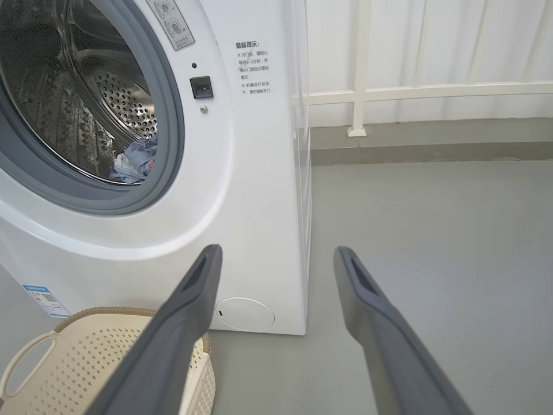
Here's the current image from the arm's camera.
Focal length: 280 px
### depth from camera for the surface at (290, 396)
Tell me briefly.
Looks like 18.4 inches.

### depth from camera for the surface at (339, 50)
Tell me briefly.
Looks like 37.3 inches.

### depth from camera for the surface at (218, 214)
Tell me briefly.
Looks like 14.7 inches.

